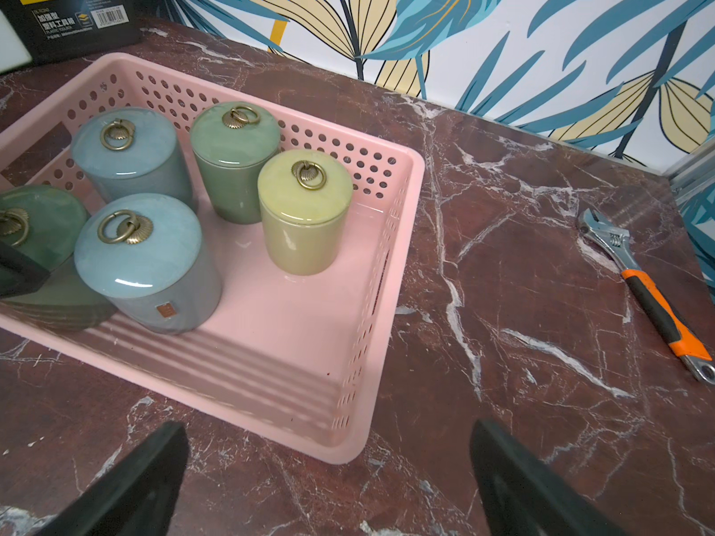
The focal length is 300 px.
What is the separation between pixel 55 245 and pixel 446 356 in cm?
32.1

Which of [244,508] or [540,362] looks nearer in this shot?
[244,508]

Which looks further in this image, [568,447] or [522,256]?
[522,256]

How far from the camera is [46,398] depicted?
213 millimetres

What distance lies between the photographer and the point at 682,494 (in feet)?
0.944

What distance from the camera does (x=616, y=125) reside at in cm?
50.2

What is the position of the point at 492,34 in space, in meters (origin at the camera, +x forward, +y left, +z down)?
(0.440, -0.187, -0.306)

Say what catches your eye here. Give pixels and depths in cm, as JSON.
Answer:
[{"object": "dark green canister", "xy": [45, 218], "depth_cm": 18.2}, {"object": "pink basket", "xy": [413, 185], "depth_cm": 27.7}]

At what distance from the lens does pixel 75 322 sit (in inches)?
8.72

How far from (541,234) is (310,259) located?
29.8 cm

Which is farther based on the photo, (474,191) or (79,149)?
(474,191)

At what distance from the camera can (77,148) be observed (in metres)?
0.216

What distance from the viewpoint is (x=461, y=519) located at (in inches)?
9.51

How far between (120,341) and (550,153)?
58.8 cm

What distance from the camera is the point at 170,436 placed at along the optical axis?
0.268 feet

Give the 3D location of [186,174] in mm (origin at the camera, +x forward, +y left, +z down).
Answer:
(272, 165, -83)

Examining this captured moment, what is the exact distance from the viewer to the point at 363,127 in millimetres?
429
